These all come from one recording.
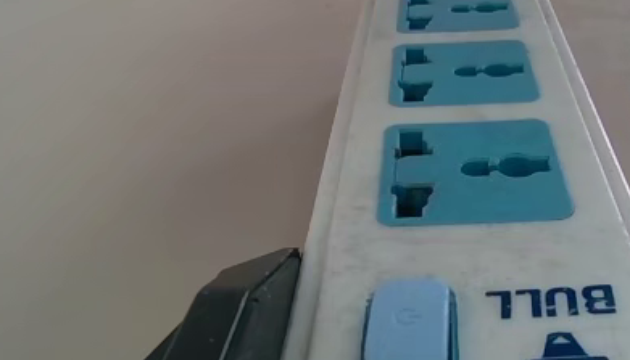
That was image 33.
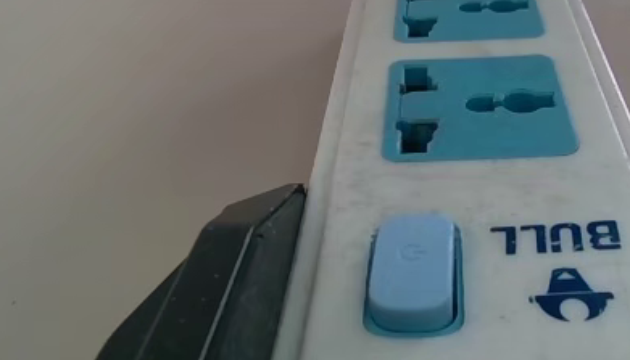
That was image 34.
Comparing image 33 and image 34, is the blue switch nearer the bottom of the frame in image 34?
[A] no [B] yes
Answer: A
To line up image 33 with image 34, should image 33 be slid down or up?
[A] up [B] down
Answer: A
